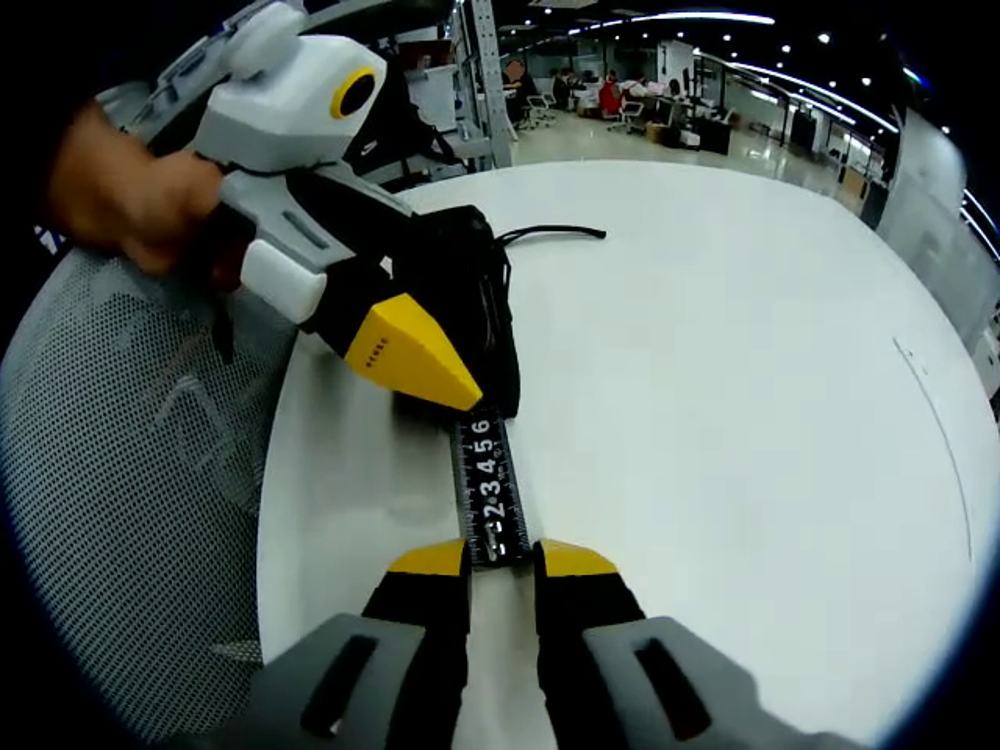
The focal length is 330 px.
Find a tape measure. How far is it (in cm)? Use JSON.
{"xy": [491, 514], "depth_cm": 11.5}
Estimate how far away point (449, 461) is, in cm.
15.2
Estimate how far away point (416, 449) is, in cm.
15.8
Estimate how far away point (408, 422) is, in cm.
16.8
